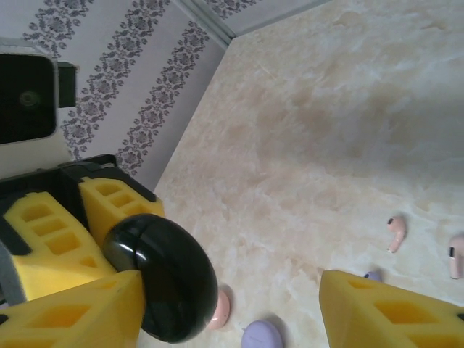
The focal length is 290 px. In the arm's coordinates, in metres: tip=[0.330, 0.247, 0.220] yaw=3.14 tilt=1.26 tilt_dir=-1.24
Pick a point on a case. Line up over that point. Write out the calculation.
Case: at (163, 279)
Going straight down, the gripper lands: below the picture
Offset right in the picture ≈ -0.013 m
Offset up in the picture ≈ 0.001 m
Picture right, in the arm's axes = (cos(yaw), sin(yaw)) = (cos(3.14), sin(3.14)) = (-1.000, 0.002)
Picture up, in the arm's axes = (-sin(yaw), cos(yaw)) = (-0.002, -1.000)
Move = offset right × picture right + offset up × picture up = -0.013 × (-1.000, 0.002) + 0.001 × (-0.002, -1.000) = (0.013, -0.001) m
Goal = tip + move = (0.330, 0.247) + (0.013, -0.001) = (0.343, 0.246) m
Distance to move = √(0.013² + (-0.001)²) = 0.013 m
Lined up before moving (within 0.02 m)? 0.013 < 0.02, so yes
